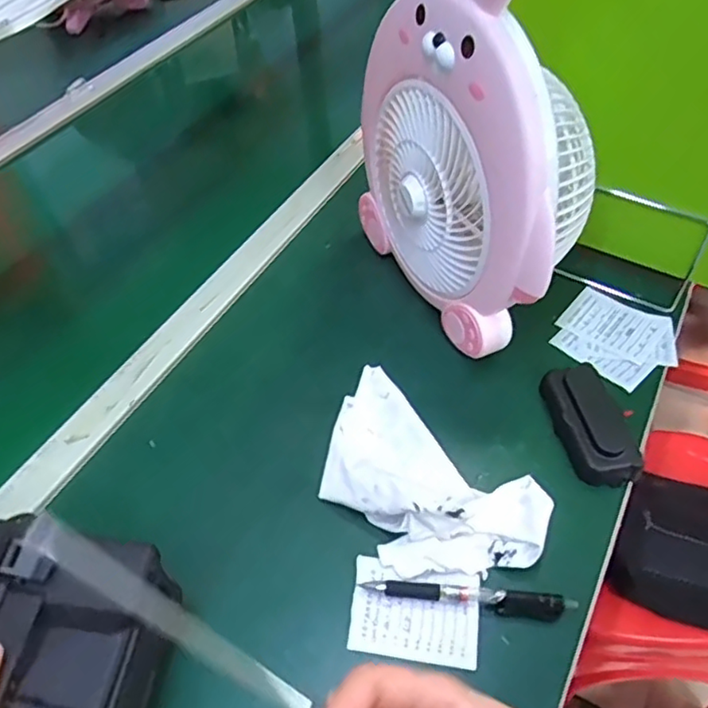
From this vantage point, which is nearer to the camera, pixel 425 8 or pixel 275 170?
pixel 425 8

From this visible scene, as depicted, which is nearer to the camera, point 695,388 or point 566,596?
point 566,596

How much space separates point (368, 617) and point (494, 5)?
0.42 m

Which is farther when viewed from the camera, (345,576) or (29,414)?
(29,414)

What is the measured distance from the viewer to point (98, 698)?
0.34 meters

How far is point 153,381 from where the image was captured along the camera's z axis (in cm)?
58.0

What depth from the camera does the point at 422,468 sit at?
493mm

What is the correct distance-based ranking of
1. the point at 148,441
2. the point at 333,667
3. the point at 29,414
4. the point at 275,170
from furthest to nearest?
the point at 275,170 > the point at 29,414 > the point at 148,441 > the point at 333,667

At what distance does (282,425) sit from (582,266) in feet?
1.10

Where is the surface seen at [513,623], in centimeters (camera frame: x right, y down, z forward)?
(10.9, 18.3, 43.0)

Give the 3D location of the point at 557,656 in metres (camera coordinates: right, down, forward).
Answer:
(0.135, 0.201, 0.420)

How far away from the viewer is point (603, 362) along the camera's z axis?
56.0cm

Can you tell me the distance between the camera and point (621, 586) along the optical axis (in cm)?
66.6

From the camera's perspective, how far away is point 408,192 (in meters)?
0.55

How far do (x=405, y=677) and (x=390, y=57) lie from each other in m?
0.46

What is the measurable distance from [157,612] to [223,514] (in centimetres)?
22.8

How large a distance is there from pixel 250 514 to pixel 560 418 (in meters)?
0.26

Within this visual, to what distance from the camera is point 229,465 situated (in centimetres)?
52.7

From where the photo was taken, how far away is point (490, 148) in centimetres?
45.0

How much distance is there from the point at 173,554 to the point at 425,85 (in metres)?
0.41

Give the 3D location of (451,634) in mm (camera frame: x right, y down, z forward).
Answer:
(66, 189, 426)

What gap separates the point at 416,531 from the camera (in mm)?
460

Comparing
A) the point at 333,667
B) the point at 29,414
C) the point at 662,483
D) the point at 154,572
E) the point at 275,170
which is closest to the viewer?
the point at 154,572
